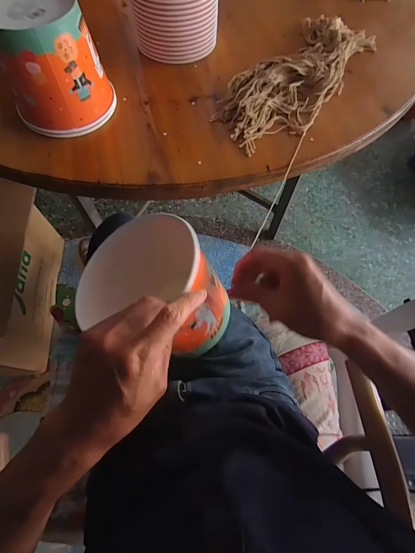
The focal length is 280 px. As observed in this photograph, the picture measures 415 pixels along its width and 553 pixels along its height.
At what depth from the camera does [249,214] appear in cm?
132.9

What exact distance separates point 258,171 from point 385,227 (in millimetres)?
1129

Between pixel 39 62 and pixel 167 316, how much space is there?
1.307 ft

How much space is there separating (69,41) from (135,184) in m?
0.197

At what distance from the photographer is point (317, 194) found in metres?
1.378

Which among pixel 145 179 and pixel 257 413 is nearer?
pixel 257 413

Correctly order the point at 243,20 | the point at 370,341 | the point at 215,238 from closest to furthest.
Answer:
the point at 370,341 → the point at 243,20 → the point at 215,238

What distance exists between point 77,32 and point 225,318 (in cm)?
43.8

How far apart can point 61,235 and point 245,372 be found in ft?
3.620

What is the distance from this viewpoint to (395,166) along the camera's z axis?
4.813ft

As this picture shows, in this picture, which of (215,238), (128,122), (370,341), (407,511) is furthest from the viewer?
(215,238)

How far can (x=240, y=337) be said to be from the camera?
46.0 cm

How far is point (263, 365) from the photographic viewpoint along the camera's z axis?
46.6 centimetres

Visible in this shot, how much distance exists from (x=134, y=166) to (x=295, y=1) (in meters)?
0.563

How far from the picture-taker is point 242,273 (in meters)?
0.309

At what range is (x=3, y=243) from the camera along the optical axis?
0.593 meters

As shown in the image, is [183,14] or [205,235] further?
[205,235]

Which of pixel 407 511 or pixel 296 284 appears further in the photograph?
pixel 407 511

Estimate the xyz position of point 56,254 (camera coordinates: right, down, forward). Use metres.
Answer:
(-0.625, -0.092, 1.176)

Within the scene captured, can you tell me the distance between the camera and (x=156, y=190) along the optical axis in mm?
446

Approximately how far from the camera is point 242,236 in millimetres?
1291

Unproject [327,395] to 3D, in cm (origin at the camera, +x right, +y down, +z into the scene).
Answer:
(23.9, 23.9, 57.0)

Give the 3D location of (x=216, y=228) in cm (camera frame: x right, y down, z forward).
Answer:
(4.2, -22.1, 130.7)
